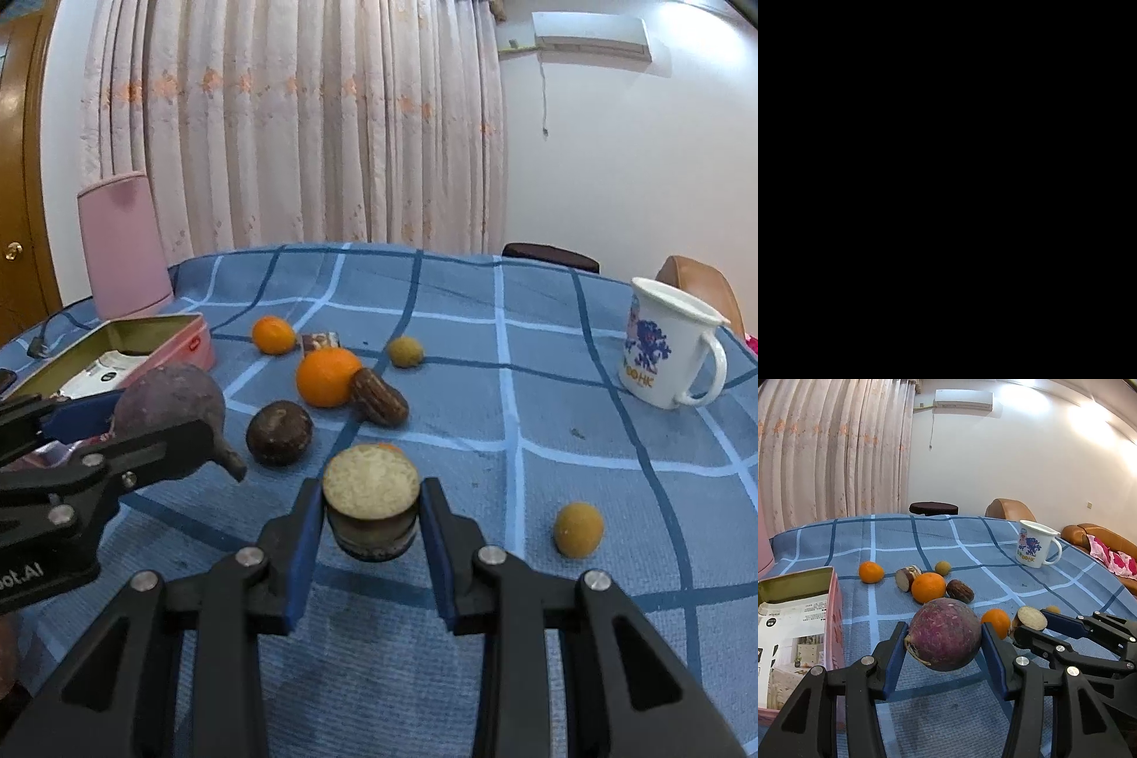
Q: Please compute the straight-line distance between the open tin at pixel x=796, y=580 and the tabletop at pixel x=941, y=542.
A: 33.2 centimetres
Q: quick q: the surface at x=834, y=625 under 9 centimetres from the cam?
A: no
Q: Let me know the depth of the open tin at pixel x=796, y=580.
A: 19.5 centimetres
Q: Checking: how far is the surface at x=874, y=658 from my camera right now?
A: 7.3 centimetres
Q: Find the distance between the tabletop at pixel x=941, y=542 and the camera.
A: 44.0 centimetres
